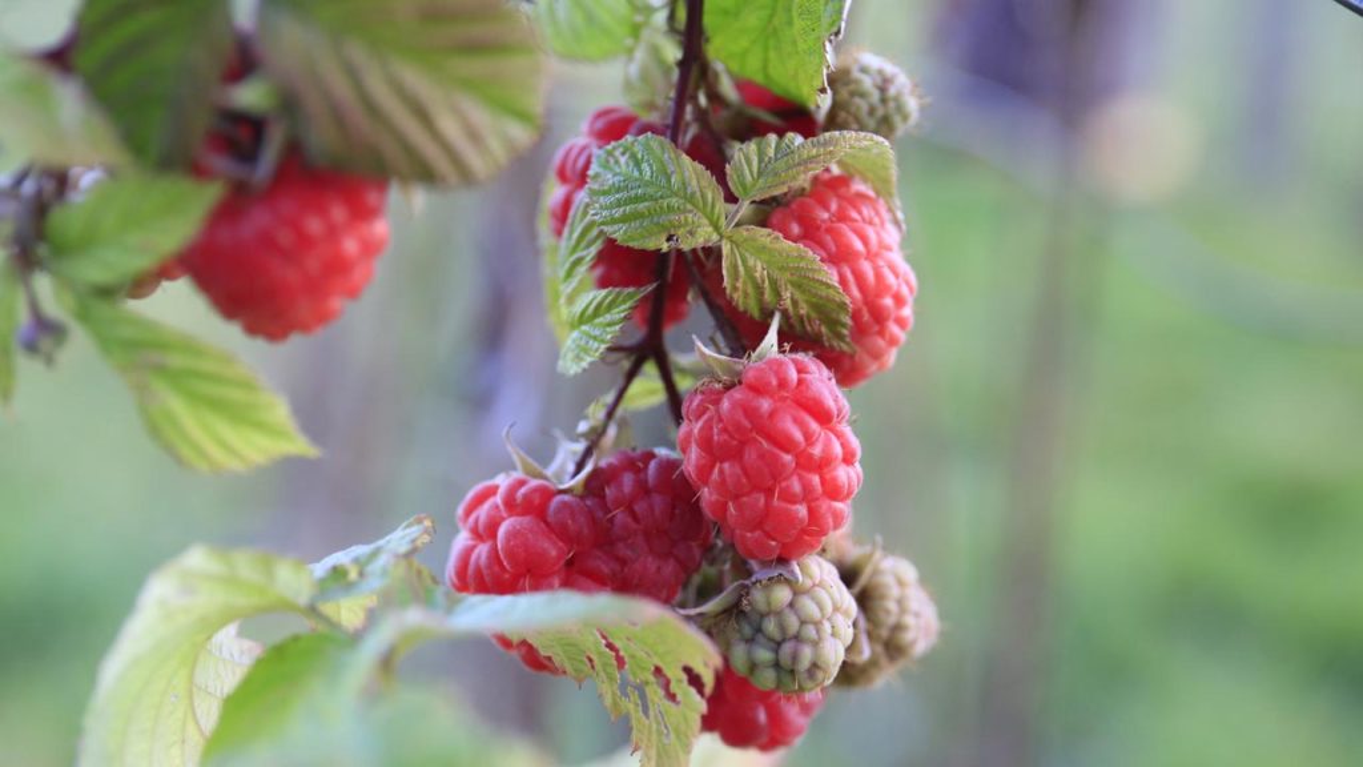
Tell me how far into the scene the unripe green raspberry at (791, 629) sits, measured from the camera.
[A] 215 millimetres
[B] 315 millimetres
[C] 461 millimetres
A
Edge to edge, how wide is the unripe green raspberry at (791, 629)? [millimeters]
14 millimetres
What's the physical length of the raspberry cluster at (735, 452)?
[A] 152 millimetres
[B] 39 millimetres
[C] 19 millimetres
[D] 77 millimetres
D
Need depth of the green leaf at (191, 392) from the camera.
[A] 403 millimetres
[B] 1749 millimetres
[C] 193 millimetres
[D] 839 millimetres
C
Does the red berry on stem at (289, 251) surpass 53 millimetres in width?
[A] No
[B] Yes
A
